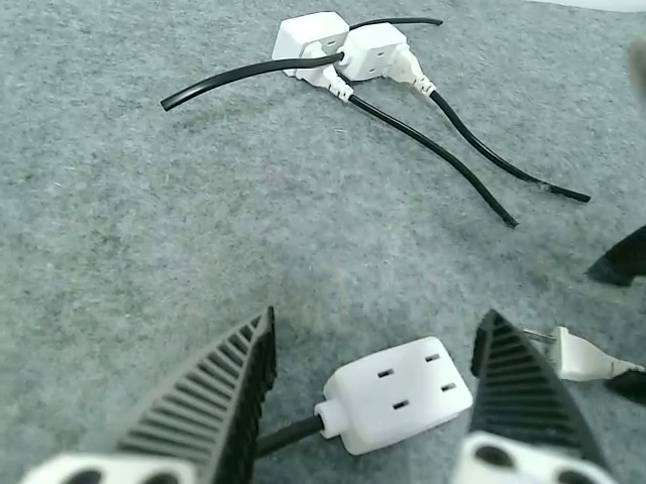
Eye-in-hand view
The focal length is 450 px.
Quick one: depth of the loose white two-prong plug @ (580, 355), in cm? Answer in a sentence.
Seen from the camera, the loose white two-prong plug @ (580, 355) lies at a depth of 21.0 cm.
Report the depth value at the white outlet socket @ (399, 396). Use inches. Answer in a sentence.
The camera sees the white outlet socket @ (399, 396) at a depth of 6.5 in.
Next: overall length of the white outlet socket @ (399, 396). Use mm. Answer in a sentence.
The real-world length of the white outlet socket @ (399, 396) comes to approximately 56 mm.
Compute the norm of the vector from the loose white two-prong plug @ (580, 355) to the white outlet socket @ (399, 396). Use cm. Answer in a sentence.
The loose white two-prong plug @ (580, 355) and the white outlet socket @ (399, 396) sit about 10.2 cm from each other.
